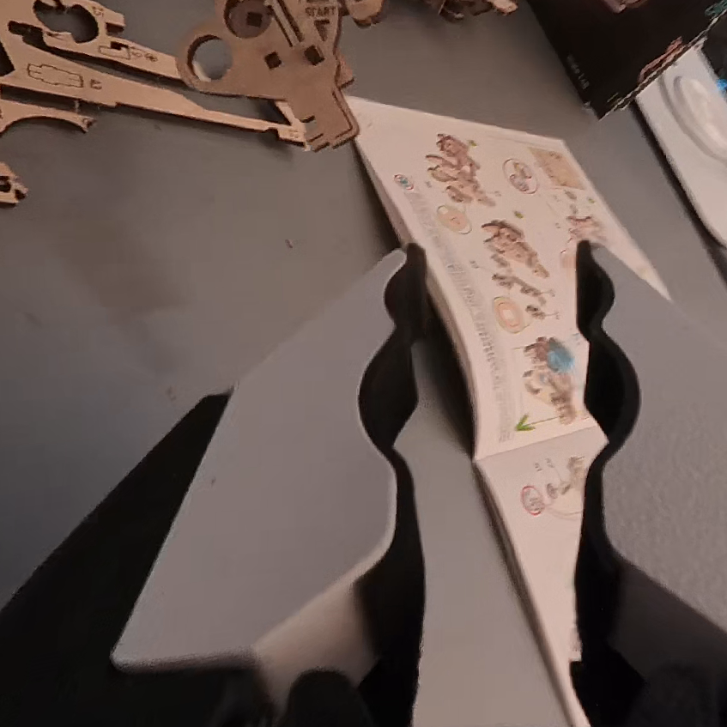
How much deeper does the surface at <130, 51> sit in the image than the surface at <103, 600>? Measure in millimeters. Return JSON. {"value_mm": 148}
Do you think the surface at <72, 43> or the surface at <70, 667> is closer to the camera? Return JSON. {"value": "surface at <70, 667>"}
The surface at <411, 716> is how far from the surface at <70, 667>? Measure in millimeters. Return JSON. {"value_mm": 133}
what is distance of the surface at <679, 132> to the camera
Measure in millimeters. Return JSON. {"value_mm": 436}
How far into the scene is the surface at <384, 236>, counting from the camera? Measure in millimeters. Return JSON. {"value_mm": 253}
